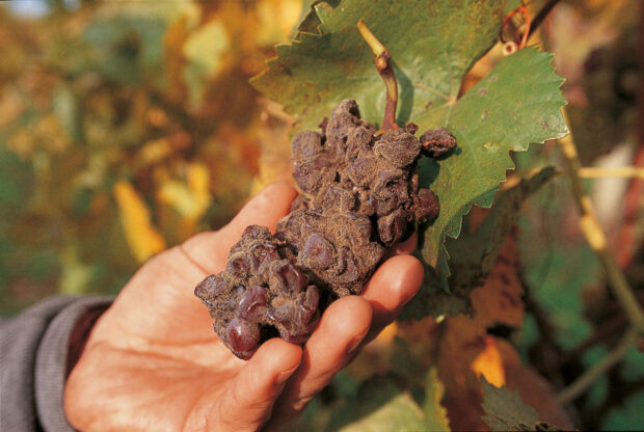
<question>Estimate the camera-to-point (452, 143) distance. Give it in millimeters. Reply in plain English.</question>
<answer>Relative to the camera, point (452, 143) sits at a depth of 246 mm.</answer>
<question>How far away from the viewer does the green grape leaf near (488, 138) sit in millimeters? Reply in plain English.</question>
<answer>The estimated depth of the green grape leaf near (488, 138) from the camera is 243 mm.</answer>
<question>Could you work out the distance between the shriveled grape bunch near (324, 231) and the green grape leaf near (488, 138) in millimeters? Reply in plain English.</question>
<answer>The shriveled grape bunch near (324, 231) and the green grape leaf near (488, 138) are 70 mm apart.</answer>
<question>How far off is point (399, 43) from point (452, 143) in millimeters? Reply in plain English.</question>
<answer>Straight-line distance, point (452, 143) to point (399, 43): 53 mm.</answer>
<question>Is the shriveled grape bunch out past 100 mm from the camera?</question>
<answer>yes</answer>
